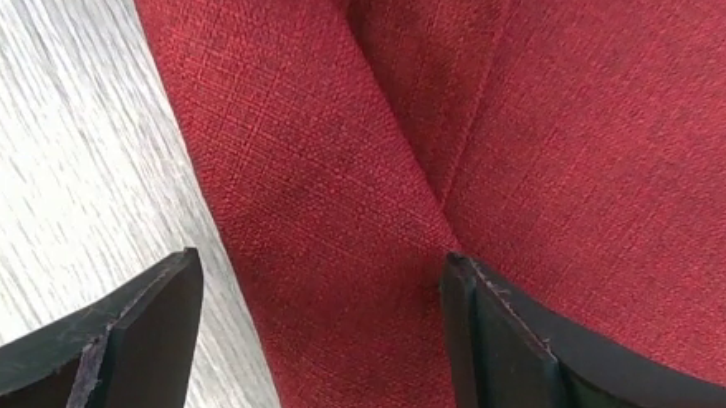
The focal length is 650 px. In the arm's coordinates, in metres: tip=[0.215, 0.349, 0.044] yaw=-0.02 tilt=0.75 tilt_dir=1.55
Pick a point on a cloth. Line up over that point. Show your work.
Cloth: at (573, 73)
Where the gripper would land: (323, 271)
Gap right in the image ≈ 0.064 m
Gap up in the image ≈ 0.047 m
Image right, in the arm's axes = (cos(yaw), sin(yaw)) = (cos(-0.02), sin(-0.02)) = (1.000, -0.020)
Image up, in the arm's axes = (-sin(yaw), cos(yaw)) = (0.020, 1.000)
Move = gap right · image right + gap up · image up = 0.064 · (1.000, -0.020) + 0.047 · (0.020, 1.000) = (0.065, 0.046) m
New position = tip + move = (0.215, 0.349) + (0.065, 0.046) = (0.280, 0.395) m
Length of the move = √(0.065² + 0.046²) = 0.080 m
Lined up before the move (within 0.02 m)? 0.080 ≥ 0.02, so no
